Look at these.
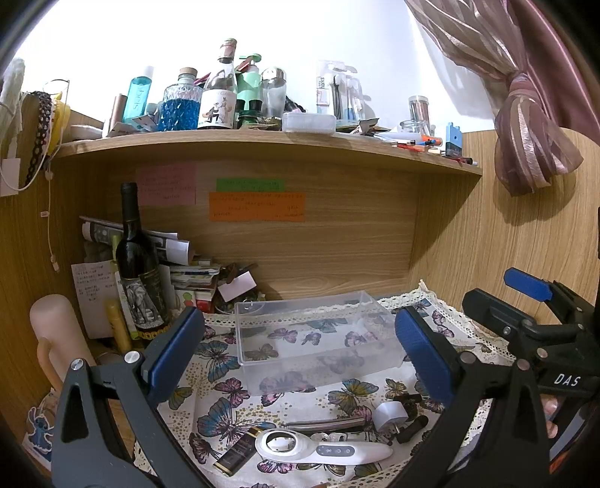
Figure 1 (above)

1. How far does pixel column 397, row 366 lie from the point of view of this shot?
Roughly 0.321 metres.
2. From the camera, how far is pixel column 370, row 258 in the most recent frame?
Pixel column 370, row 258 in the most recent frame sits about 0.574 metres away.
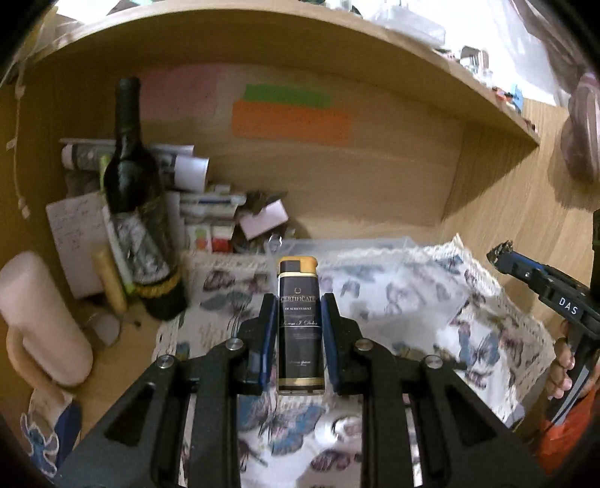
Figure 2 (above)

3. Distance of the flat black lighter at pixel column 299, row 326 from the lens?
0.107 metres.
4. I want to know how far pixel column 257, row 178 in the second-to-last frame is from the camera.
0.464 metres or so.
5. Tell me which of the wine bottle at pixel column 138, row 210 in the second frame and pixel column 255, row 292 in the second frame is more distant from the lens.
Pixel column 255, row 292 in the second frame lies farther out.
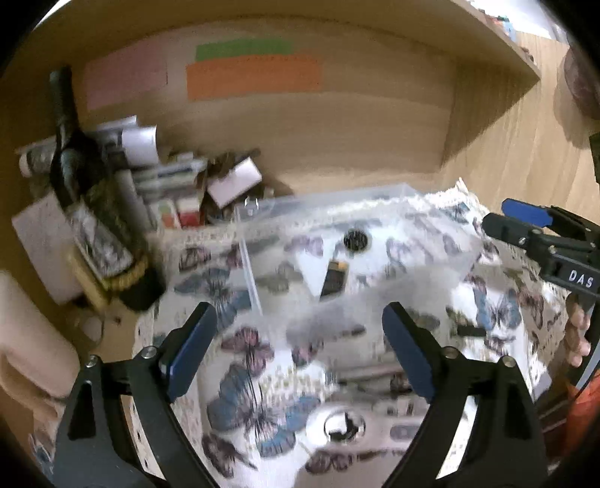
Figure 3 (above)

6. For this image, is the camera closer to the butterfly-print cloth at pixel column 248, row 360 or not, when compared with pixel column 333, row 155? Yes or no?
yes
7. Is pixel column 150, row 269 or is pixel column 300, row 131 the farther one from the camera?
Pixel column 300, row 131 is further away.
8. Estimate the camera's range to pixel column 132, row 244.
About 0.195 metres.
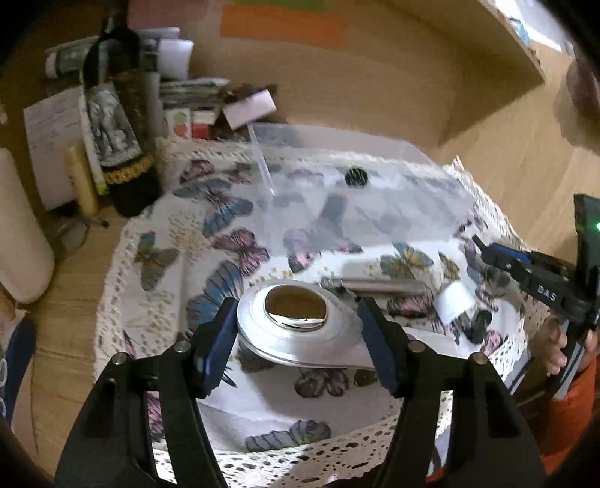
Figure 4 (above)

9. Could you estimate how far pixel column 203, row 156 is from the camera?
0.270 metres or so.
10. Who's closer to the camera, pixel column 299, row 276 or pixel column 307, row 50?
That's pixel column 299, row 276.
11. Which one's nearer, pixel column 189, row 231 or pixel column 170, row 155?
Pixel column 189, row 231.
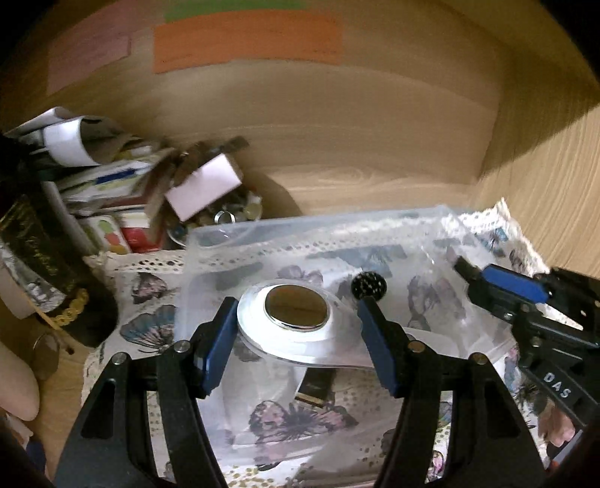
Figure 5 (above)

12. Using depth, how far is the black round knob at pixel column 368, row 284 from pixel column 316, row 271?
0.060 metres or so.
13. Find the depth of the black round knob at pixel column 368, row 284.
About 0.197 metres from the camera.
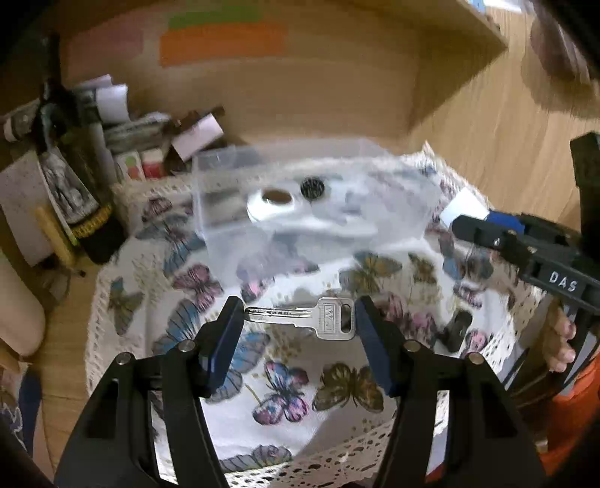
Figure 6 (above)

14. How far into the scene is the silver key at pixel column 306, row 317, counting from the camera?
0.116 metres, roughly.
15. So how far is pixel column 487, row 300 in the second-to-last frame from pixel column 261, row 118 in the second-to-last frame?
Roughly 0.271 metres in a straight line.
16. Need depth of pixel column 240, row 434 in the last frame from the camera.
Somewhere near 0.111 metres.
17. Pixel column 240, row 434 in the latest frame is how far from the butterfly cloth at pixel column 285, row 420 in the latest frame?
Approximately 0.034 metres.
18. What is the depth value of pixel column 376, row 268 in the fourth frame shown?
Roughly 0.216 metres from the viewpoint.
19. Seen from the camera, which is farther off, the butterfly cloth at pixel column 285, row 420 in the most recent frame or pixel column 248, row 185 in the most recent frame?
Pixel column 248, row 185 in the most recent frame sits farther back.
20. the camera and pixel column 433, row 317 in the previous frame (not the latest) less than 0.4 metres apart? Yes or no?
yes
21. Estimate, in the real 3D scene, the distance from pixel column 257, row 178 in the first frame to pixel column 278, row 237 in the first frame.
The distance is about 0.135 metres.
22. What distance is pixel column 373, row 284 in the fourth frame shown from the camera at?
That's 0.190 metres.
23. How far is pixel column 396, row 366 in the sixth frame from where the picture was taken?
The depth is 0.062 metres.
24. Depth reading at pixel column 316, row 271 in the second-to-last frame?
0.237 metres, roughly.
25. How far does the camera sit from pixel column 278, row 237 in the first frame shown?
Its depth is about 0.505 metres.
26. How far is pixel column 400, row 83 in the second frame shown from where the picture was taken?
Pixel column 400, row 83 in the second frame shown sits about 0.269 metres away.
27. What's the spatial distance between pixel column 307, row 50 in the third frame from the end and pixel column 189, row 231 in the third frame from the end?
About 0.338 metres apart.
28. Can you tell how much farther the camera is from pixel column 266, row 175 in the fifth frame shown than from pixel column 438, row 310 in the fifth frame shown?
Approximately 0.080 metres.
